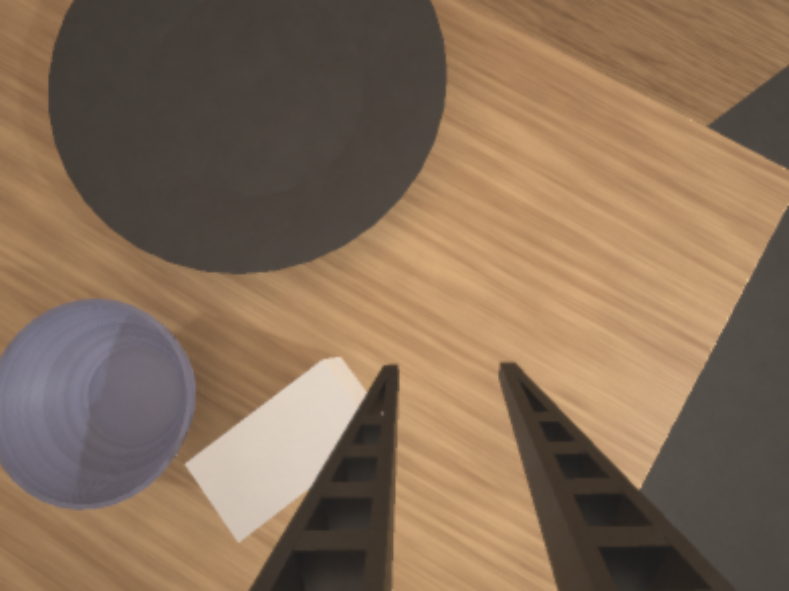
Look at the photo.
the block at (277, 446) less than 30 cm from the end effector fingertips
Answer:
yep
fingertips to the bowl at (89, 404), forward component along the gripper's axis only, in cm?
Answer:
9.1 cm
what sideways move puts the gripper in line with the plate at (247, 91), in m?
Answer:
left 0.126 m
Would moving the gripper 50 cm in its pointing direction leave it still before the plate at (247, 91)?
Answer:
nope
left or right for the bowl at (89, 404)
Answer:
left
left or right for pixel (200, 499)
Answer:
left
